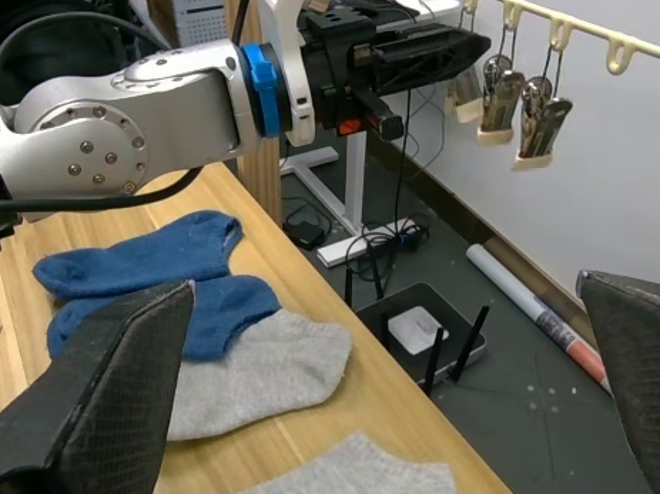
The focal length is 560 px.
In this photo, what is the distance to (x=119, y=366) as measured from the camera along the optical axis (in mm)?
73

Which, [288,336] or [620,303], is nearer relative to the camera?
[620,303]

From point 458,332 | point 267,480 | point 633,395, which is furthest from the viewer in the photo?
point 458,332

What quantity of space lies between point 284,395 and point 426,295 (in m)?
0.897

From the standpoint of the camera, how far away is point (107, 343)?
75 millimetres

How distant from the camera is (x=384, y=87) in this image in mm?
305

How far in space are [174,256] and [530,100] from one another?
346 millimetres

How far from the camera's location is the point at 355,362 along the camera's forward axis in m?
0.423

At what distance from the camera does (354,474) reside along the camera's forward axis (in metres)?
0.350

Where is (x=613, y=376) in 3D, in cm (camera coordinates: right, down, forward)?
(4.8, 2.2, 9.4)

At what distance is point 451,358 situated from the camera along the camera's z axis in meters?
1.126

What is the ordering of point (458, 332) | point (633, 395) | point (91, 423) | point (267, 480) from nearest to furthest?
point (91, 423), point (633, 395), point (267, 480), point (458, 332)

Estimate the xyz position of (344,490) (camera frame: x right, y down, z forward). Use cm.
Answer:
(0.9, 14.9, 34.3)

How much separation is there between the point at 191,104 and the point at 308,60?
6.4 cm

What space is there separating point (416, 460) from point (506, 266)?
110.1cm

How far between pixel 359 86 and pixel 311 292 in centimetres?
22.5

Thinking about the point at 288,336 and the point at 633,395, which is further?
the point at 288,336

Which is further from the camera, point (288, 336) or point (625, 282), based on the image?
point (288, 336)

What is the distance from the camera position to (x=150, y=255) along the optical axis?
0.515 meters

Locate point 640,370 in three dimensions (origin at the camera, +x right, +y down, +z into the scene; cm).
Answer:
(4.8, 1.9, 8.4)

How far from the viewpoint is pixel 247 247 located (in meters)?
0.534

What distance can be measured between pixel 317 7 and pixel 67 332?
31.0 cm

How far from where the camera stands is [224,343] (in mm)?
421
